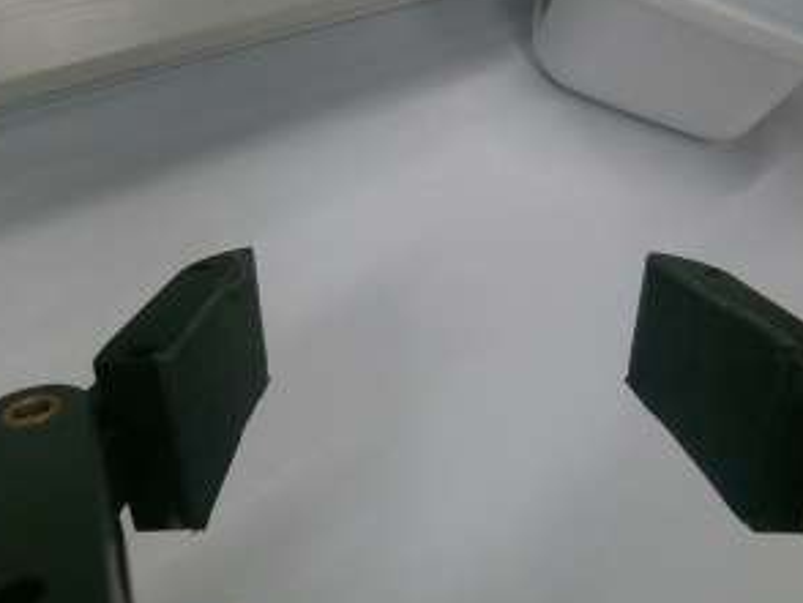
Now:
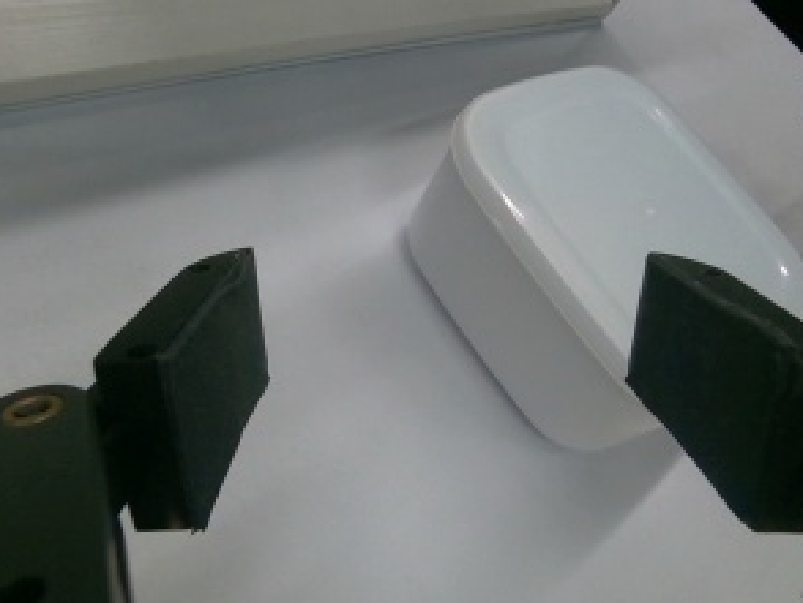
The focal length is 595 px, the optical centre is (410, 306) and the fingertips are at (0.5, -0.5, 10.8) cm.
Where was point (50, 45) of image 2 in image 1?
[30, 42]
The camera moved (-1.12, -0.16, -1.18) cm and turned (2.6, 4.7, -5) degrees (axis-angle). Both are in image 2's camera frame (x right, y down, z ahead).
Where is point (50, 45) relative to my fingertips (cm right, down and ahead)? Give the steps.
Match in image 1: (30, 42)
Lens distortion: small
With the camera's turn undone = (30, 42) rotated by (-2.6, -4.7, 5) degrees = (-9, 25)
Shift in x = -9 - 50 = -59 px
Pixels from centre = -9 - 410 = -419 px
Depth = (focal length × move right - pixels from centre × move ahead) / shift = (595 × (-1.12) - (-419) × (-1.18)) / (-59) = (-666.4 - 494.42) / (-59) = -1160.82 / (-59) = 19.7 cm
Right of the camera ≈ -12.0 cm
Down from the camera ≈ -8.8 cm
Offset = (right, down, depth) - fingertips = (-12.0, -8.8, 19.7) - (0.5, -0.5, 10.8) = (-12.5, -8.3, 8.9) cm
Would the fingertips close on that exact spot? no
